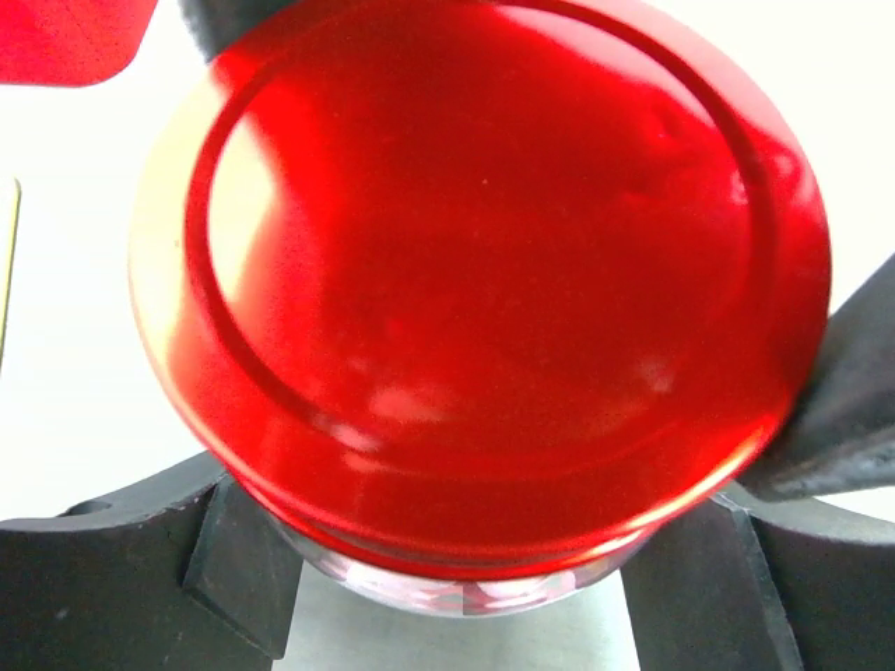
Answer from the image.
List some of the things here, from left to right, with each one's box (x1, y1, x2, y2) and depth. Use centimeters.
- red object: [0, 0, 157, 87], 20.4 cm
- red object: [130, 0, 831, 580], 5.0 cm

